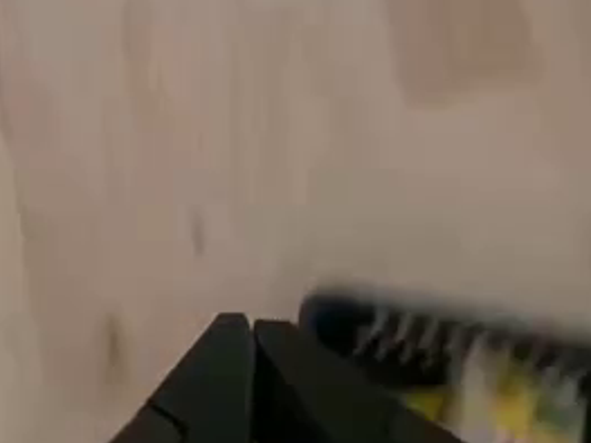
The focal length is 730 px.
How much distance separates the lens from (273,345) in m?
0.090

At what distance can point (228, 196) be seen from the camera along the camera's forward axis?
10.15 inches

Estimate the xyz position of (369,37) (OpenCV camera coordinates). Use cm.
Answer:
(2.6, -6.6, 27.0)

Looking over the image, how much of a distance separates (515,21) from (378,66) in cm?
5.0

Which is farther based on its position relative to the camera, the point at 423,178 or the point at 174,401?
the point at 423,178

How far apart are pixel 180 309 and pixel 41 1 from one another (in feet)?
0.426

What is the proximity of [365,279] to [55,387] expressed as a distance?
0.113 meters

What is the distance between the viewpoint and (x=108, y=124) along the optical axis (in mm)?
261

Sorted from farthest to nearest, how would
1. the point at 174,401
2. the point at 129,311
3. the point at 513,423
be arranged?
the point at 129,311
the point at 513,423
the point at 174,401

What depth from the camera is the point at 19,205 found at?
25.4 centimetres

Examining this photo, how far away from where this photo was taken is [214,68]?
0.266 metres

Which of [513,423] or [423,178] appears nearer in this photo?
[513,423]

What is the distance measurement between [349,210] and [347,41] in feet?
0.203

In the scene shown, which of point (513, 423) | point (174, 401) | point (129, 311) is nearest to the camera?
point (174, 401)

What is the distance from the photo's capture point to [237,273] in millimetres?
253

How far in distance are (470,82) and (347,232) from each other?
0.069 m

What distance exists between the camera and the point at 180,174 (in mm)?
259

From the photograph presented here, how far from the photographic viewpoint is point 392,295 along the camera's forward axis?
0.254m

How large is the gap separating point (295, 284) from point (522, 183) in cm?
8.4

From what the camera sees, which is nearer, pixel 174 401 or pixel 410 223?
pixel 174 401

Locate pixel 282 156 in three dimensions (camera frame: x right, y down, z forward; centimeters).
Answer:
(-0.6, -2.3, 26.1)

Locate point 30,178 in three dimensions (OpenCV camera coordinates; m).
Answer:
(-0.097, -0.016, 0.256)

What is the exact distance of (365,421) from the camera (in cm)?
7.1
